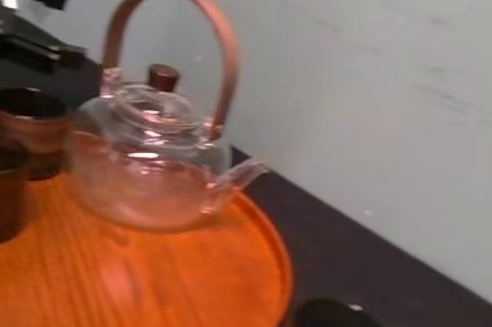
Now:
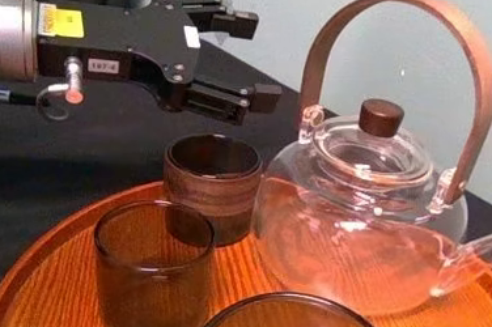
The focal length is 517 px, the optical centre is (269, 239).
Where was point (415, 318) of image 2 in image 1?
[192, 232]
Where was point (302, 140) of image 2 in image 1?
[104, 95]
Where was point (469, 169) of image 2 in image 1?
[223, 115]
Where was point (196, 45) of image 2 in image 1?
[14, 6]
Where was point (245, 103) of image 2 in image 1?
[56, 57]
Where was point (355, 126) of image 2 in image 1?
[145, 85]
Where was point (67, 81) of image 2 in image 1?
out of view
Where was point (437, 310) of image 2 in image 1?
[211, 229]
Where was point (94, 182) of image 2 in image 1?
out of view
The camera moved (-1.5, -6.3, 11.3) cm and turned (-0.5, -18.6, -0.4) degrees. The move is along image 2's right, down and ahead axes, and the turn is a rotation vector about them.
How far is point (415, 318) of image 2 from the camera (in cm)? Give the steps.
Same point in image 1: (192, 232)
Lens distortion: small
Corrected for the turn = (192, 232) rotated by (0.5, 18.6, 0.4) degrees = (361, 227)
Parallax in y = 227 - 318 = -91 px
Pixels from centre = 227 - 239 = -12 px
Depth = (focal length × move down - pixels from centre × move ahead) / parallax = (517 × (-6.3) - (-12) × 11.3) / (-91) = (-3257.1 - (-135.6)) / (-91) = -3121.5 / (-91) = 34.3 cm
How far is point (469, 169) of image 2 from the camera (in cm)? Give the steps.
Same point in image 1: (223, 115)
Lens distortion: small
Corrected for the turn = (223, 115) rotated by (0.5, 18.6, 0.4) degrees = (394, 107)
Parallax in x = 394 - 469 = -75 px
Pixels from centre = 394 - 269 = 125 px
Depth = (focal length × move right - pixels from centre × move ahead) / parallax = (517 × (-1.5) - 125 × 11.3) / (-75) = (-775.5 - 1412.5) / (-75) = -2188 / (-75) = 29.2 cm
